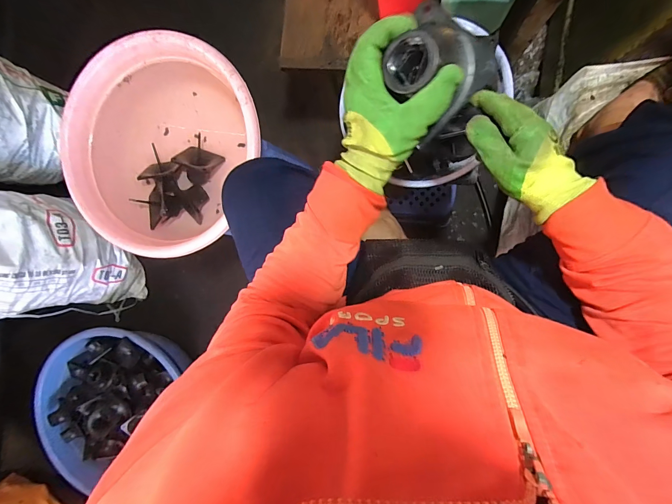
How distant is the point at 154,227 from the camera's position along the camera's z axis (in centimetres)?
72.0

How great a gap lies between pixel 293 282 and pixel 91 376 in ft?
4.09

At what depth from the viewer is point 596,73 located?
685 millimetres

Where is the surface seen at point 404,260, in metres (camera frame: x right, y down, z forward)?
(0.082, 0.010, 0.378)

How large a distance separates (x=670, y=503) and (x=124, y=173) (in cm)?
90.3

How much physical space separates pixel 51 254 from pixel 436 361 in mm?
1244

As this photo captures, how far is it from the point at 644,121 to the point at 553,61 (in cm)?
63.3

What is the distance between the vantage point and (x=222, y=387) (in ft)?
0.57

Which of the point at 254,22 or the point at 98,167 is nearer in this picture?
the point at 98,167

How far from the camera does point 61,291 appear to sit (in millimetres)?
1077

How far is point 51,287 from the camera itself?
40.10 inches

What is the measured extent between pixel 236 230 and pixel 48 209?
95.7cm

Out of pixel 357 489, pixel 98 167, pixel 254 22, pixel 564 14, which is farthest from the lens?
pixel 254 22

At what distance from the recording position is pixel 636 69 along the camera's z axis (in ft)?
2.13

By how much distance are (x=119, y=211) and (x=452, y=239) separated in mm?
959

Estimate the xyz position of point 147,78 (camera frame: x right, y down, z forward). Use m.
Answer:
(-0.414, -0.382, 0.705)

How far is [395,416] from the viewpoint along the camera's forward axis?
0.540ft

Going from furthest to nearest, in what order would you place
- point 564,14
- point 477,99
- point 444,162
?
point 564,14
point 444,162
point 477,99

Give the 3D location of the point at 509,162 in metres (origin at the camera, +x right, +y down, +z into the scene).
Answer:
(0.170, -0.088, 0.313)

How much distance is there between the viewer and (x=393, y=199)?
81.5cm

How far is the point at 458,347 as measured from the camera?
219 mm

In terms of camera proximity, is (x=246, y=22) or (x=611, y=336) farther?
(x=246, y=22)

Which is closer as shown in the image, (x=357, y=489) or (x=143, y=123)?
(x=357, y=489)
